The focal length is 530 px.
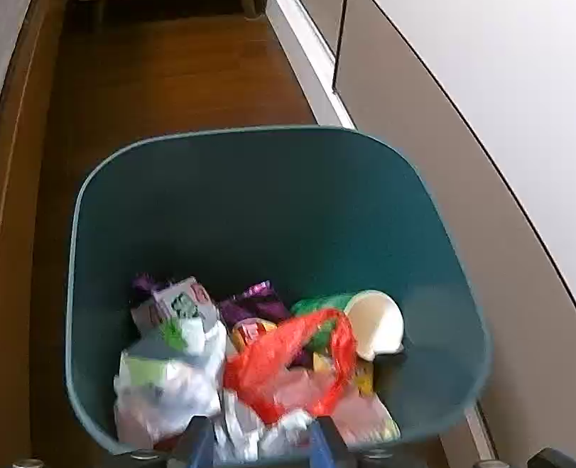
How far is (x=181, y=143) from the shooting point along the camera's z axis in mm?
345

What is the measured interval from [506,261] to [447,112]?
0.620ft

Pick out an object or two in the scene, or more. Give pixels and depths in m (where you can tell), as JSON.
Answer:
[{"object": "red bag", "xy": [288, 361], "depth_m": 0.342}, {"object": "crumpled clear bag", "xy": [160, 383]}, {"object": "green tube", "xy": [324, 302]}, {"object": "bin", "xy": [452, 255], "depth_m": 0.299}]

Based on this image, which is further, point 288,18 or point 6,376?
point 288,18

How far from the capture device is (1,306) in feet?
1.565

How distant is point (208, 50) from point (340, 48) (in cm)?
41.1

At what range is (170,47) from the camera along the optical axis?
119.4 centimetres

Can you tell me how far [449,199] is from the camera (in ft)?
2.015

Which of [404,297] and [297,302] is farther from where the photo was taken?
[297,302]

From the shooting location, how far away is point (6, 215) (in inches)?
21.08

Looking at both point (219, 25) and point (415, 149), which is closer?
point (415, 149)

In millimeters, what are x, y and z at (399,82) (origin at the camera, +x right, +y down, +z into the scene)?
(153, -210, 703)

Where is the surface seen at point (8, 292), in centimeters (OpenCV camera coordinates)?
(-29.3, 5.6, 50.0)

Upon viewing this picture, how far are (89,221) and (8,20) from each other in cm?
54.7

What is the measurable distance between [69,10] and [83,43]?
122mm

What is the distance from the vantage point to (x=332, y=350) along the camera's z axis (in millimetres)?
346

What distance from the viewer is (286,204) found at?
1.333ft

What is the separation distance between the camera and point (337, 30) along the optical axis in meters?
0.912
